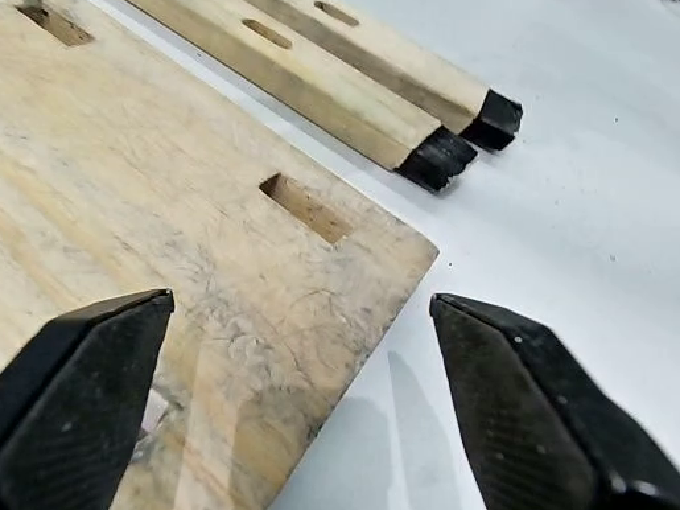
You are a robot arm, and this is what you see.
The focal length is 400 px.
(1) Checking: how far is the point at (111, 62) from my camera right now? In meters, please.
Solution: around 0.176 meters
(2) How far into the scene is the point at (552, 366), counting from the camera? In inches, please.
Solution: around 2.5 inches
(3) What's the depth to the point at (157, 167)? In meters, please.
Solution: around 0.147 meters
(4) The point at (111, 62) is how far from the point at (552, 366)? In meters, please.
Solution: around 0.201 meters
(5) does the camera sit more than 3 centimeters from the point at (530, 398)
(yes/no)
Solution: yes
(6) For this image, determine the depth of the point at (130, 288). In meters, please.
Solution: around 0.116 meters
